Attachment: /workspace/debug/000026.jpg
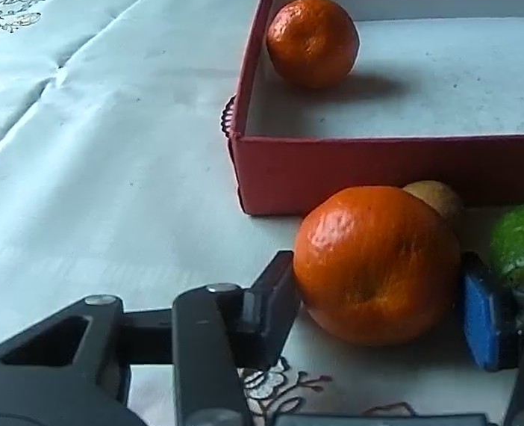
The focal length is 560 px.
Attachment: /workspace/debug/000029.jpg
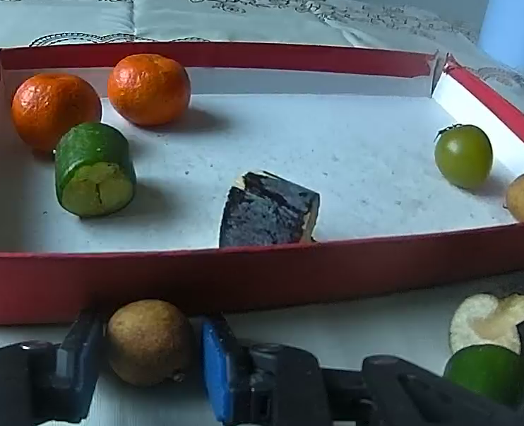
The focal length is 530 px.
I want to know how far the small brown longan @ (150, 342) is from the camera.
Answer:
5.7in
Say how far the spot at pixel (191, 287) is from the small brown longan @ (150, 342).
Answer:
1.0in
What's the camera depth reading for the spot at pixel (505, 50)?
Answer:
21.9in
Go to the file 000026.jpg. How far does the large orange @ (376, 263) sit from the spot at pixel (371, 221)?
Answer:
0.4in
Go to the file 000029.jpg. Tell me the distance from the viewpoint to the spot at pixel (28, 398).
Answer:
3.0in
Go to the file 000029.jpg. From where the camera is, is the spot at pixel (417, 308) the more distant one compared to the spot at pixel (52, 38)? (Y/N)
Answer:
N
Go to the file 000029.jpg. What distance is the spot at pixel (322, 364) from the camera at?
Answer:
6.8in
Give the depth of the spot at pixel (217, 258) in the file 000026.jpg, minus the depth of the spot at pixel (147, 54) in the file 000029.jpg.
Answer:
-3.3in
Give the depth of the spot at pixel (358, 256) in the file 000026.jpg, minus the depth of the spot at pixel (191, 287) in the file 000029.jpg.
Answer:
-1.4in
